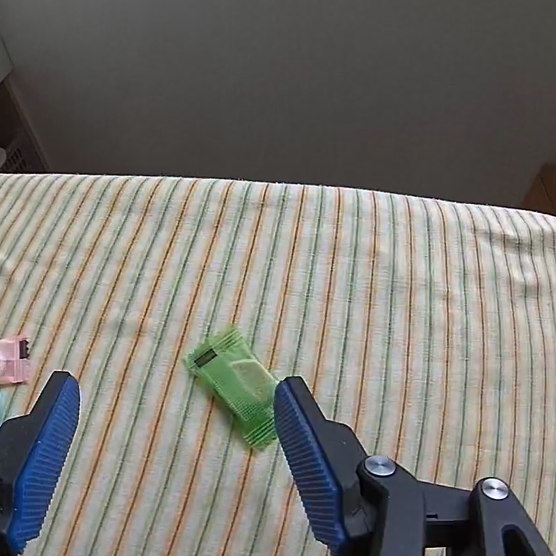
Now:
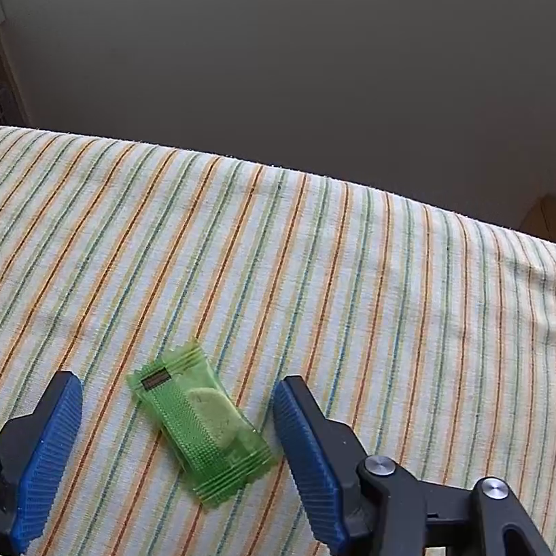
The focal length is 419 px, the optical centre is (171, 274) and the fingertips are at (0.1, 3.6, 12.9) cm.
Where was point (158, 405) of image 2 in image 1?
[209, 377]
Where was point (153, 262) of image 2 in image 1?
[192, 270]
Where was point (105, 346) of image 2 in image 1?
[162, 339]
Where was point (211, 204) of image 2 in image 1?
[231, 220]
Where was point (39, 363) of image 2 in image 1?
[112, 360]
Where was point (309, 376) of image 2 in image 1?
[323, 342]
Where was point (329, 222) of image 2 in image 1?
[326, 222]
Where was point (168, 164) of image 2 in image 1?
[193, 192]
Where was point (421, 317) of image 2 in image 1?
[409, 287]
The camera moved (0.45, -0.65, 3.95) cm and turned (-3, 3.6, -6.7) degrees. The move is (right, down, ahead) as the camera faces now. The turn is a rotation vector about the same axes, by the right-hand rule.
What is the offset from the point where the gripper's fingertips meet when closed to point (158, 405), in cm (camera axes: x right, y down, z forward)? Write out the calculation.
In image 1: (209, 377)
Lens distortion: small
With the camera's turn undone = (209, 377) rotated by (3, -3.6, 6.7) degrees = (172, 356)
Shift in y = 356 - 405 = -49 px
Pixels from centre = 356 - 274 = 82 px
Depth = (focal length * move down - pixels from centre * move ahead) / shift = (419 * (-0.65) - 82 * 3.95) / (-49) = (-272.35 - 323.9) / (-49) = -596.25 / (-49) = 12.2 cm
Right of the camera = (x - centre x) * depth / focal length = (158 - 171) * 12.2 / 419 = -0.4 cm
Down from the camera = (y - centre y) * depth / focal length = (405 - 274) * 12.2 / 419 = 3.8 cm
From the fingertips = (right, down, depth) - fingertips = (-0.4, 3.8, 12.2) - (0.1, 3.6, 12.9) = (-0.5, 0.2, -0.7) cm
Would closing now pinch that exact spot? yes
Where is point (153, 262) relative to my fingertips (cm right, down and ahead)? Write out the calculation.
In image 1: (192, 270)
Lens distortion: small
With the camera's turn undone = (192, 270) rotated by (3, -3.6, 6.7) degrees = (167, 249)
Shift in x = 167 - 153 = 14 px
Pixels from centre = 167 - 171 = -4 px
Depth = (focal length * move right - pixels from centre * move ahead) / shift = (419 * 0.45 - (-4) * 3.95) / 14 = (188.55 - (-15.8)) / 14 = 204.35 / 14 = 14.6 cm
Right of the camera = (x - centre x) * depth / focal length = (153 - 171) * 14.6 / 419 = -0.6 cm
Down from the camera = (y - centre y) * depth / focal length = (262 - 274) * 14.6 / 419 = -0.4 cm
From the fingertips = (right, down, depth) - fingertips = (-0.6, -0.4, 14.6) - (0.1, 3.6, 12.9) = (-0.7, -4.0, 1.7) cm
Would closing now pinch that exact spot? no
